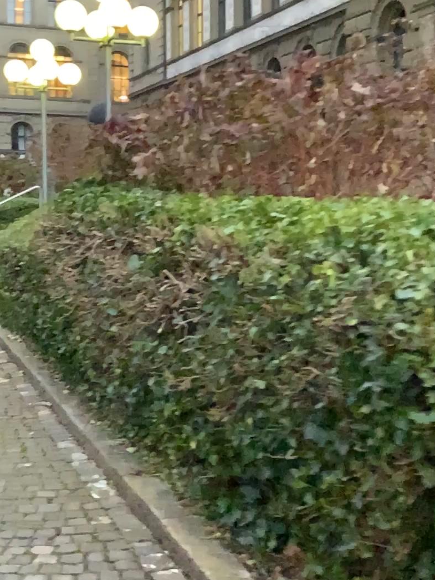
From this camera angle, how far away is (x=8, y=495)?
4465 millimetres

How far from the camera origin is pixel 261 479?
3526mm

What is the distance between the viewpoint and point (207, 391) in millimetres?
3772

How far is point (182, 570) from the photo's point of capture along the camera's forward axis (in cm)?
349

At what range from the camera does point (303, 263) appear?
332cm

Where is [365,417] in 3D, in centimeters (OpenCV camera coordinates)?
(46, 39, 272)

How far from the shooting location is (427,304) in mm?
2549

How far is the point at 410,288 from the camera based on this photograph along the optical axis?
2661mm

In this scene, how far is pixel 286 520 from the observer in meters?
3.42

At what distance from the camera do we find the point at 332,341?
2.95m

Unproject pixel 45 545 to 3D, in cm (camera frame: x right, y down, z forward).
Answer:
(-72, 107, 383)

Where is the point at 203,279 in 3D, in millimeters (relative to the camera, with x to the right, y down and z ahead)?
(-64, -48, 4076)
